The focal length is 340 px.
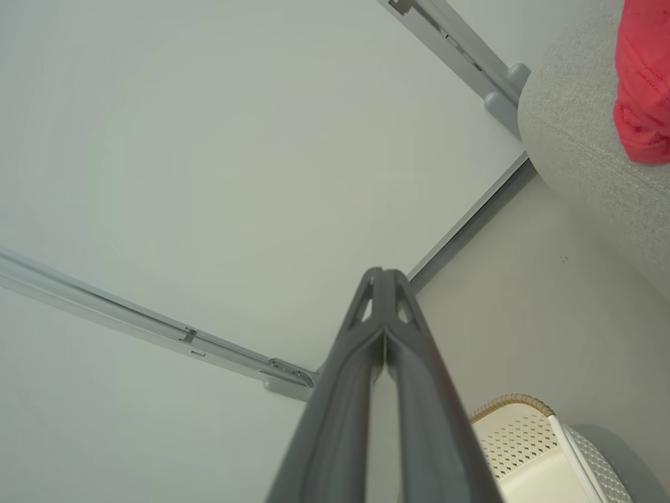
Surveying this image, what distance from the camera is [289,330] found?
41.93 inches

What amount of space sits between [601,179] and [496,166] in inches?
21.71

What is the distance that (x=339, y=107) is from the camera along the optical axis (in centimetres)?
71.8

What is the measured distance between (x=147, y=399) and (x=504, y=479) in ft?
2.471

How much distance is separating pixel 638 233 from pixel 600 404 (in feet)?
1.160

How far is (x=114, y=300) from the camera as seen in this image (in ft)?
3.278

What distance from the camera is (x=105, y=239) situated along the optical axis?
2.954 feet

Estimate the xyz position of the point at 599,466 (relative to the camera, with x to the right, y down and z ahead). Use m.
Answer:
(0.292, 0.239, 0.341)

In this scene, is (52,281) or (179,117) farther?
(52,281)

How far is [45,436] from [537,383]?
0.901 m

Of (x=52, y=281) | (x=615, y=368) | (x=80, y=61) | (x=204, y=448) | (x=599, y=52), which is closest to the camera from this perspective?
(x=599, y=52)

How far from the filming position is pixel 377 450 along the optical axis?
32.38 inches

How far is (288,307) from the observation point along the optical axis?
101.6 centimetres

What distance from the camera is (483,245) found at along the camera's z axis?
838mm

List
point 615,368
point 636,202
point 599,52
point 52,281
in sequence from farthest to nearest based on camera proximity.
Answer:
point 52,281, point 615,368, point 599,52, point 636,202

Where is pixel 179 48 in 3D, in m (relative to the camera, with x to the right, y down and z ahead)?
(-0.293, -0.384, 0.669)

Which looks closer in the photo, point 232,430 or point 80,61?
point 80,61

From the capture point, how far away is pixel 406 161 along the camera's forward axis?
77.0 cm

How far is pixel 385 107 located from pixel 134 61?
49.4cm

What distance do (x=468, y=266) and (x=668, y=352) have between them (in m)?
0.471

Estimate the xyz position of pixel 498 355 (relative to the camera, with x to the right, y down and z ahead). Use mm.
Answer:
(321, 205, 644)

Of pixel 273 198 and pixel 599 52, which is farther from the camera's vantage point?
pixel 273 198

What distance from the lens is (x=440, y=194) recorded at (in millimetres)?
810
